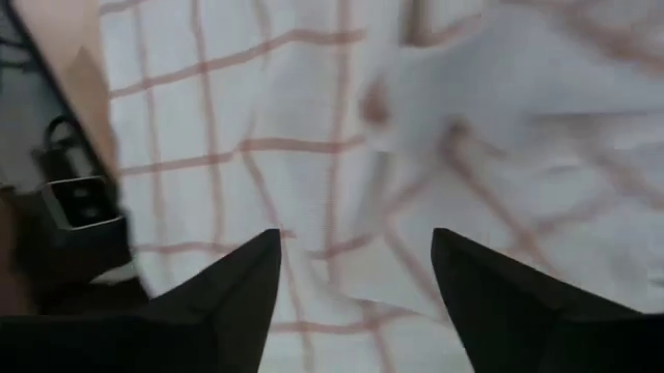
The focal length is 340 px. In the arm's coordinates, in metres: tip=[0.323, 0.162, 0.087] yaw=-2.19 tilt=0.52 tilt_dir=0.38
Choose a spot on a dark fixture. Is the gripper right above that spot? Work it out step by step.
Dark fixture: pixel (78, 202)
Spot straight below the gripper: (419, 208)
Gap right in the image ~ -0.264 m
Gap up in the image ~ -0.009 m
Image right, in the arm's axes = (cos(yaw), sin(yaw)) = (cos(-2.19), sin(-2.19)) = (-0.580, -0.814)
Image up, in the arm's axes = (-sin(yaw), cos(yaw)) = (0.814, -0.580)
Move = gap right * image right + gap up * image up = -0.264 * (-0.580, -0.814) + (-0.009) * (0.814, -0.580) = (0.146, 0.220) m
Goal = tip + move = (0.323, 0.162) + (0.146, 0.220) = (0.469, 0.382) m
Length of the move = sqrt(0.146**2 + 0.220**2) = 0.264 m
Lined up (within 0.02 m)? 0.264 >= 0.02, so no
